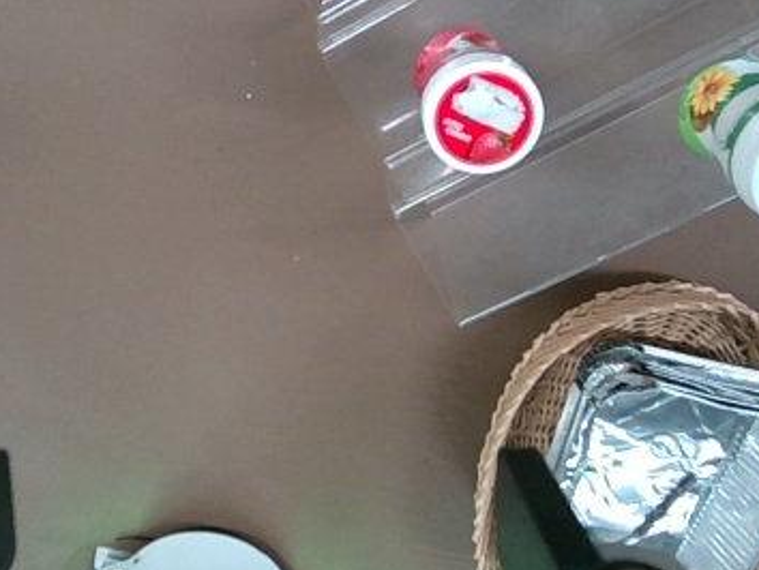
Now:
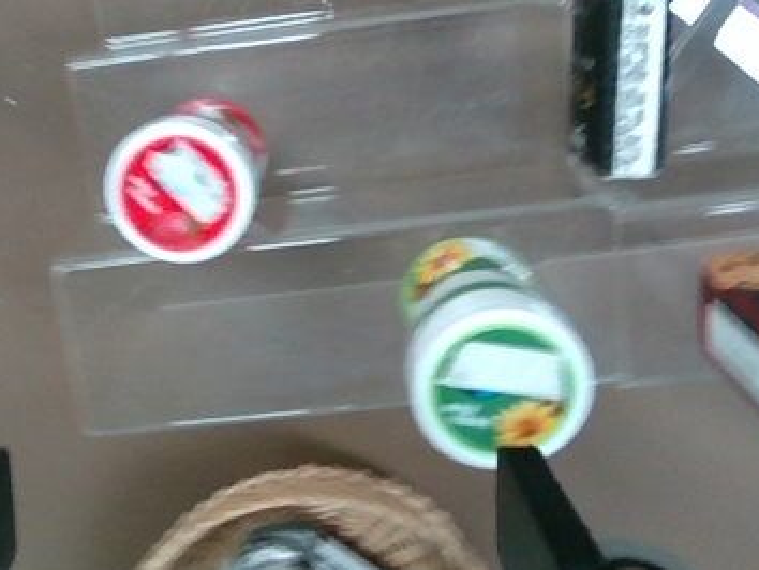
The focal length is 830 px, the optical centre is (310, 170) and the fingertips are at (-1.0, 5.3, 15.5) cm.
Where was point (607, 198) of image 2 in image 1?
out of view
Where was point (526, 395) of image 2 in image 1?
out of view
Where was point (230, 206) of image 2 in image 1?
[527, 112]
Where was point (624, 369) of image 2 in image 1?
out of view
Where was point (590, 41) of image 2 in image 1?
out of view
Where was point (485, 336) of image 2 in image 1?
out of view
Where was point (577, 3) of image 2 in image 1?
out of view
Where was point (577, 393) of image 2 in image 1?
out of view
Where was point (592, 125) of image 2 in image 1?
out of view
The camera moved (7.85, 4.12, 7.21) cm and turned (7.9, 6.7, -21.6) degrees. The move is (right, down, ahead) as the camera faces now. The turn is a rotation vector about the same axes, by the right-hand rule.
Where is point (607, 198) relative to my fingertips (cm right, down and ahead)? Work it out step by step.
Same point in image 1: out of view, so can't triangulate
Estimated depth ≈ 33.8 cm
Right of the camera = (x − centre x) × depth / focal length = (607 − 310) × 33.8 / 830 = 12.1 cm
Down from the camera = (y − centre y) × depth / focal length = (198 − 170) × 33.8 / 830 = 1.1 cm
From the fingertips = (right, down, depth) − fingertips = (12.1, 1.1, 33.8) − (-1.0, 5.3, 15.5) = (13.1, -4.2, 18.3) cm
Between the fingers? no
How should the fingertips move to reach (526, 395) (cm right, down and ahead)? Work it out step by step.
Same point in image 1: out of view, so can't triangulate
Estimated depth ≈ 25.4 cm
Right of the camera = (x − centre x) × depth / focal length = (526 − 310) × 25.4 / 830 = 6.6 cm
Down from the camera = (y − centre y) × depth / focal length = (395 − 170) × 25.4 / 830 = 6.9 cm
From the fingertips = (right, down, depth) − fingertips = (6.6, 6.9, 25.4) − (-1.0, 5.3, 15.5) = (7.6, 1.6, 9.9) cm
Between the fingers? no
